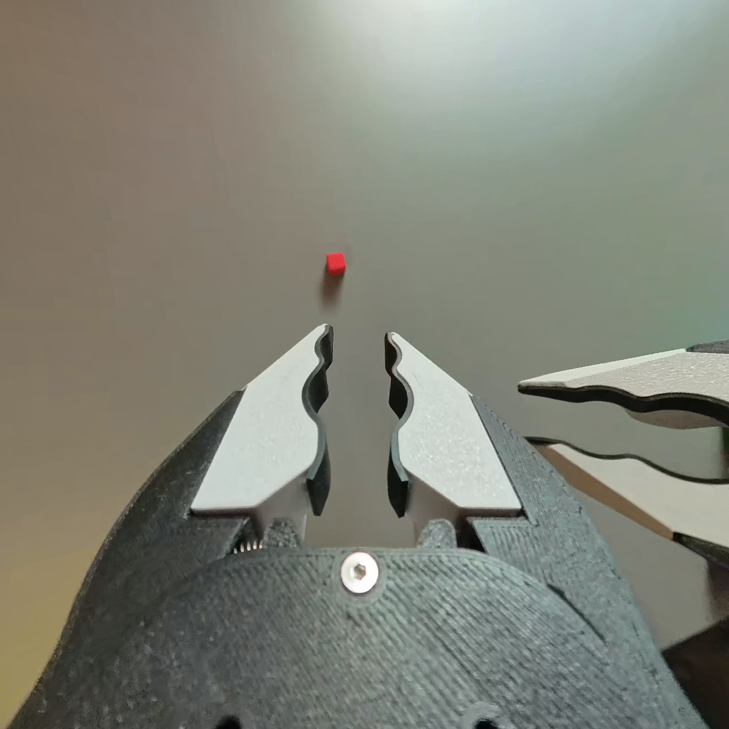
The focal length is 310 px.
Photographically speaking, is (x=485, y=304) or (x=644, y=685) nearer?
(x=644, y=685)

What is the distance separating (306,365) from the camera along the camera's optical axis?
4.23 inches

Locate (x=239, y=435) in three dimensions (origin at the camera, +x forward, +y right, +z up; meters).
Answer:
(0.080, -0.033, -0.019)

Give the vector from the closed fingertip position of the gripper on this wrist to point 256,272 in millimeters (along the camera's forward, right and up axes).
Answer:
(37, -67, 43)

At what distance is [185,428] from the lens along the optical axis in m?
0.175

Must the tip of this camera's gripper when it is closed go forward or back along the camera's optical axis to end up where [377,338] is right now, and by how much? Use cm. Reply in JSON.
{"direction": "forward", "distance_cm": 4.4}

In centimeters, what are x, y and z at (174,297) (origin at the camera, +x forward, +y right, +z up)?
(18.1, -11.2, 4.0)

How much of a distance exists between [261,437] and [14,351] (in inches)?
7.34

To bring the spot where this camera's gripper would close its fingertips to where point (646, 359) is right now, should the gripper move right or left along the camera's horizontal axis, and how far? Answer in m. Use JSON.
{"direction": "right", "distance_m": 0.120}

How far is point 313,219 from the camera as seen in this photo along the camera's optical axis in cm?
19.8

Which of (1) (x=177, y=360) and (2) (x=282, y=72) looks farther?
(2) (x=282, y=72)

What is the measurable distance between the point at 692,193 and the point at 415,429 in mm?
332

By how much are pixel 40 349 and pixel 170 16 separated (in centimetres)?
22.4

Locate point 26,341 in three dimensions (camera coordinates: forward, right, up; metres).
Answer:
(0.167, -0.185, 0.013)

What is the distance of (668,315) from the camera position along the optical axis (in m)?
0.229

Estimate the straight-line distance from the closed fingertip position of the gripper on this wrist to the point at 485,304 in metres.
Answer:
0.104

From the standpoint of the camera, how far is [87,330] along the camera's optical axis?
172 millimetres

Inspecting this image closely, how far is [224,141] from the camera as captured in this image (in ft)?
0.637

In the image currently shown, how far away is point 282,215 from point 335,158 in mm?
54

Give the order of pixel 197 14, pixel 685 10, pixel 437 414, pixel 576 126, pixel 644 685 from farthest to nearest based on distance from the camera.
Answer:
1. pixel 685 10
2. pixel 576 126
3. pixel 197 14
4. pixel 437 414
5. pixel 644 685

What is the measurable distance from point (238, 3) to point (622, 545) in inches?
17.51

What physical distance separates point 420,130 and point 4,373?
29.2cm

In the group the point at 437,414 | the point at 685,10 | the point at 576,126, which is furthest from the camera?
the point at 685,10

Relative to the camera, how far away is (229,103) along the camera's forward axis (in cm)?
19.7

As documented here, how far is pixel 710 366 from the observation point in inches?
4.61

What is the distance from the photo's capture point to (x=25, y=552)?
0.518 ft

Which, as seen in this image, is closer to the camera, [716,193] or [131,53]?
[131,53]
